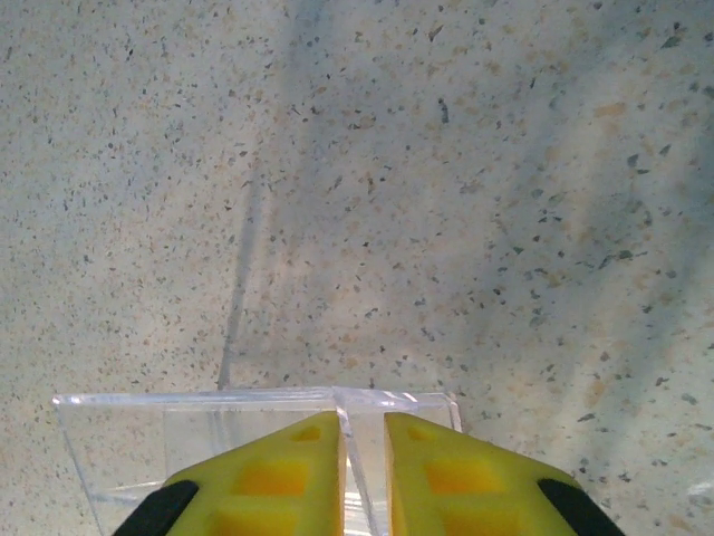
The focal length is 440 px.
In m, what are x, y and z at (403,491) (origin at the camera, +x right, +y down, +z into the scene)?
(0.006, 0.031, 0.061)

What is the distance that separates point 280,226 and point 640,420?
0.13 metres

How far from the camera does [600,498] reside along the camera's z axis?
121mm

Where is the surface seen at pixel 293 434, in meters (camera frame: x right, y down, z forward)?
(-0.012, 0.029, 0.079)

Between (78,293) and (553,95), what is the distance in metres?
0.23

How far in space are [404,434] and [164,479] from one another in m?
0.17

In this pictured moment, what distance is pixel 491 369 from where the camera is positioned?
13.2 centimetres

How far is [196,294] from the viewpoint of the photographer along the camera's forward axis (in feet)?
0.61

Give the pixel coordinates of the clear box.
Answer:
[134,441]

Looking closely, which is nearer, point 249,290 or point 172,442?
point 249,290

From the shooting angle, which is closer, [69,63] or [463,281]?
[463,281]

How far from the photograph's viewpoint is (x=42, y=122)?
0.23 metres

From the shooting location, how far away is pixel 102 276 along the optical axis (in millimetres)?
215

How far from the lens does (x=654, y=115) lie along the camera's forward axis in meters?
0.11

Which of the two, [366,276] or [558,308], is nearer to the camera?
[558,308]

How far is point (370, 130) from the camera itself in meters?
0.14

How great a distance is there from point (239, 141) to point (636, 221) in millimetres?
138

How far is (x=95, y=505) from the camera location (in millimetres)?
228
